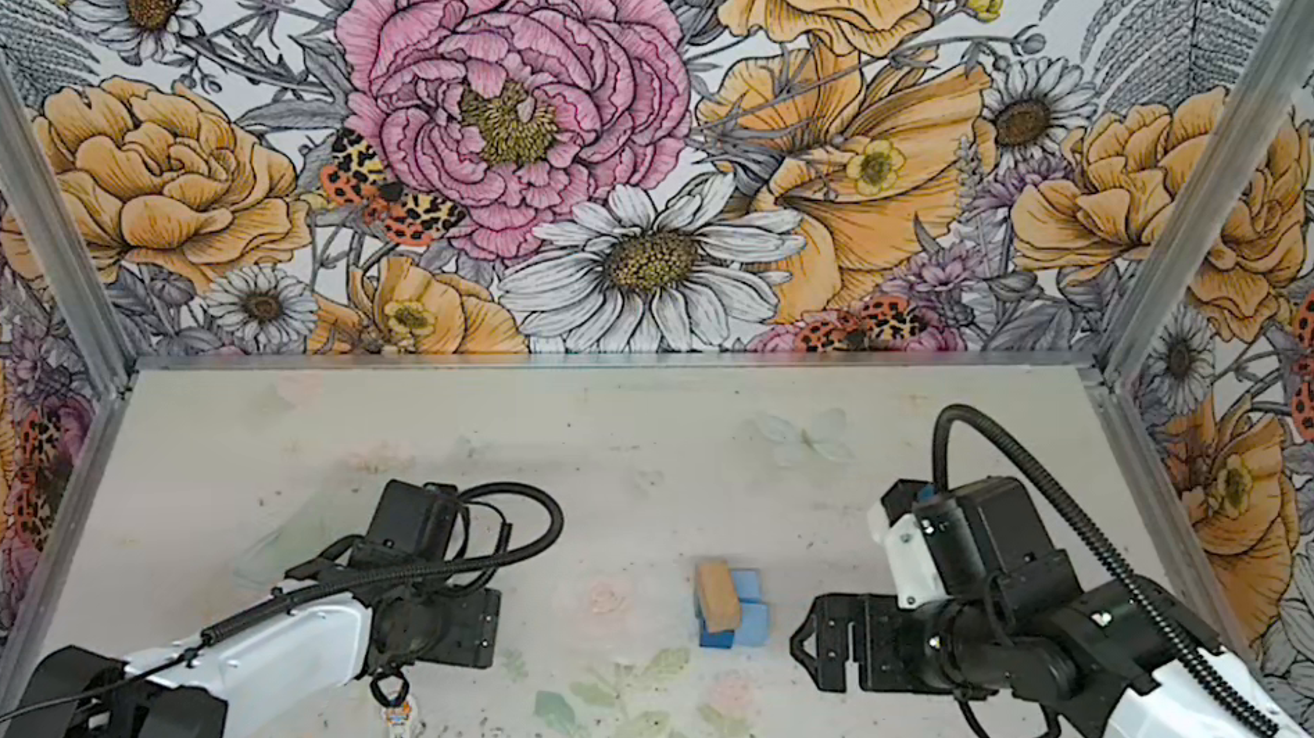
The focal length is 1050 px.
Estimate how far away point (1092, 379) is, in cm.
125.0
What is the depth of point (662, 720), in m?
0.951
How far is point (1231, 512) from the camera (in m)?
1.082
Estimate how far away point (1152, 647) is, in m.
0.534
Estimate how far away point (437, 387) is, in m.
1.228
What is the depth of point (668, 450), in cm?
115.3
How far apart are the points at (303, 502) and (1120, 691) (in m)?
0.815
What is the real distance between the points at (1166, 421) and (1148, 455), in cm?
4.4
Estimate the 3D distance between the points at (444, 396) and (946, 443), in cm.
68.0
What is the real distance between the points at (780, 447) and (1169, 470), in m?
0.450
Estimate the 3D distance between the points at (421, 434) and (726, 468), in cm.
33.8
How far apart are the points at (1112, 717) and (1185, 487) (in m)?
0.753
